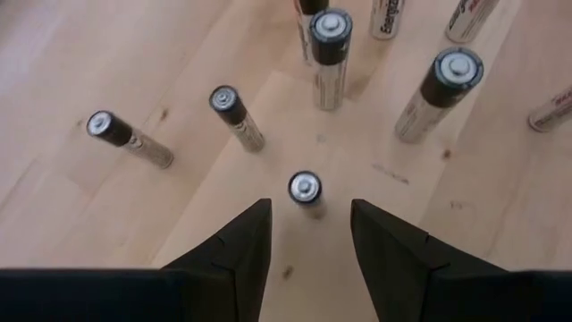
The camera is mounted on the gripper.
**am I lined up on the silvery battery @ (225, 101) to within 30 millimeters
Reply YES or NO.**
NO

